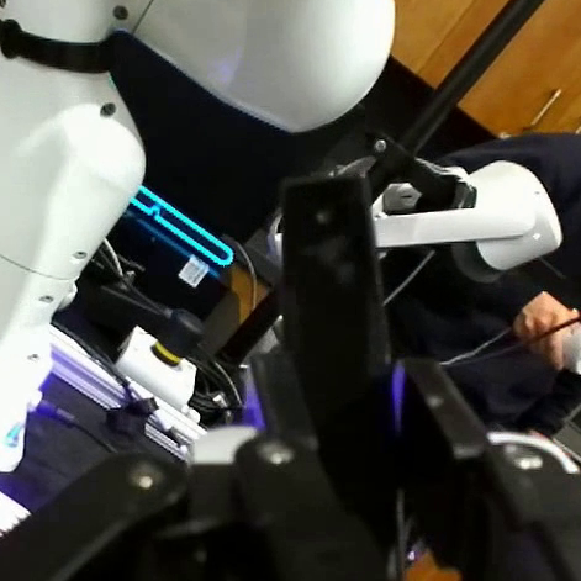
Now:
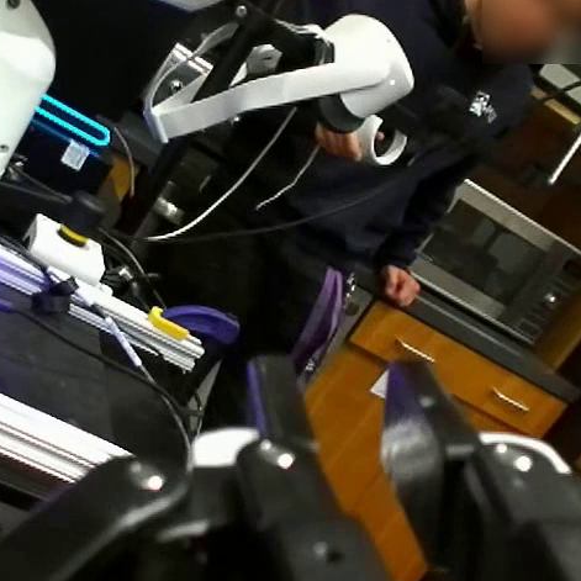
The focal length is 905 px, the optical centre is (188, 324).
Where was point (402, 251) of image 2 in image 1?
[548, 416]
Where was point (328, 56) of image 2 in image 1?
[468, 200]
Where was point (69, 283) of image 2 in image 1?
[149, 402]
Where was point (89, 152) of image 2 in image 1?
[208, 270]
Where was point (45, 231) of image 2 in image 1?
[138, 345]
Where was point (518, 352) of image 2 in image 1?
out of view
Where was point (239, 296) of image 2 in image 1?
hidden
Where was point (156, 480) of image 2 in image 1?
on the gripper
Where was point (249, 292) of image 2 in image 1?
hidden
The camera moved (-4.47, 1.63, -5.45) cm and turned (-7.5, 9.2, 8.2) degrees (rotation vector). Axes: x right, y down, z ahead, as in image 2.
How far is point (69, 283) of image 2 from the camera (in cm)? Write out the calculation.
Same point in image 1: (149, 402)
Lens distortion: small
Without the rotation = (149, 402) rotated by (7.5, -9.2, -8.2) degrees = (5, 299)
Shift in x = 5 - 69 = -64 px
Pixels from centre = 5 - 188 = -183 px
Depth = (focal length × move right - pixels from centre × move ahead) / shift = (905 × (-4.47) - (-183) × (-5.45)) / (-64) = (-4045.35 - 997.35) / (-64) = -5042.7 / (-64) = 78.8 cm
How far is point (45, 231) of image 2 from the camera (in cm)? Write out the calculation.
Same point in image 1: (138, 345)
Lens distortion: small
Without the rotation = (138, 345) rotated by (7.5, -9.2, -8.2) degrees = (-16, 243)
Shift in x = -16 - 45 = -61 px
Pixels from centre = -16 - 188 = -204 px
Depth = (focal length × move right - pixels from centre × move ahead) / shift = (905 × (-4.47) - (-204) × (-5.45)) / (-61) = (-4045.35 - 1111.8) / (-61) = -5157.15 / (-61) = 84.5 cm
